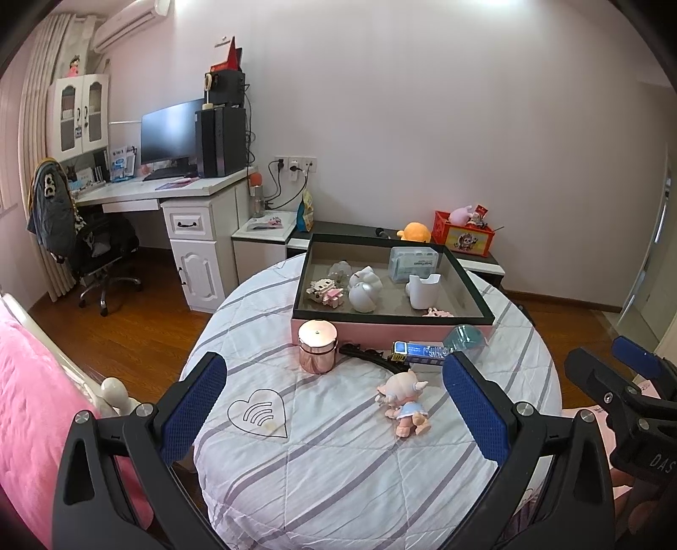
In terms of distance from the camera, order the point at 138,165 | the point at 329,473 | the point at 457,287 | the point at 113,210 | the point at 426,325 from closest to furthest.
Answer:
1. the point at 329,473
2. the point at 426,325
3. the point at 457,287
4. the point at 113,210
5. the point at 138,165

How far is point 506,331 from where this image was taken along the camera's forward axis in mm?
369

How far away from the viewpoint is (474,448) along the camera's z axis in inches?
8.18

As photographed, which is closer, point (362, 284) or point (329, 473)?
point (329, 473)

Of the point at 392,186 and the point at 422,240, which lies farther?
the point at 392,186

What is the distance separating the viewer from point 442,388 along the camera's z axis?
0.28 meters

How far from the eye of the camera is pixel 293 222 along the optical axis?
4.683ft

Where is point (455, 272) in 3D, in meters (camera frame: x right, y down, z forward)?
(0.232, -0.012, 0.452)

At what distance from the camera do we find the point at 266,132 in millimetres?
1318

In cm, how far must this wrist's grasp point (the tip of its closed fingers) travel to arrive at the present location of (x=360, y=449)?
16.3

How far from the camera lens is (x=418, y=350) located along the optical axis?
0.29 meters

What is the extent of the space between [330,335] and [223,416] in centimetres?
15.4

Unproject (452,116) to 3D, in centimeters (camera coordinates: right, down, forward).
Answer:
(68.0, -91.8, 114.7)

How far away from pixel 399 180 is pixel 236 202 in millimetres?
916

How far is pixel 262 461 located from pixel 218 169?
1295 mm

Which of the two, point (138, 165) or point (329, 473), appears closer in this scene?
point (329, 473)

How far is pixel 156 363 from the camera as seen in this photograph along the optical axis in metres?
1.04

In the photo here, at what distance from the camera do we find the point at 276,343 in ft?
1.10

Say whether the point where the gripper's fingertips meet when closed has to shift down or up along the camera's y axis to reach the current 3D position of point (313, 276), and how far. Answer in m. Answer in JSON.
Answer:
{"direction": "up", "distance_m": 0.039}

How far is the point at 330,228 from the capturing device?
1476 mm

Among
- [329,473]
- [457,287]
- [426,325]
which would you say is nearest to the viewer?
[329,473]

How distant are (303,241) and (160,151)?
1135 mm

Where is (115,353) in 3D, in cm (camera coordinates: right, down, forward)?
(-119.6, 41.4, 102.3)

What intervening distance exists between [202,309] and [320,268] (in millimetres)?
1163

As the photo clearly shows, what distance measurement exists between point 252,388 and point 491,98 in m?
1.74

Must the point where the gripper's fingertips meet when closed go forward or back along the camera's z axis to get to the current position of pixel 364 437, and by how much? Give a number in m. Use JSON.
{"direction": "forward", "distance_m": 0.099}

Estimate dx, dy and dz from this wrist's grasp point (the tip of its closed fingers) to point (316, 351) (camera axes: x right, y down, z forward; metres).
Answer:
(-0.017, 0.046, 0.149)
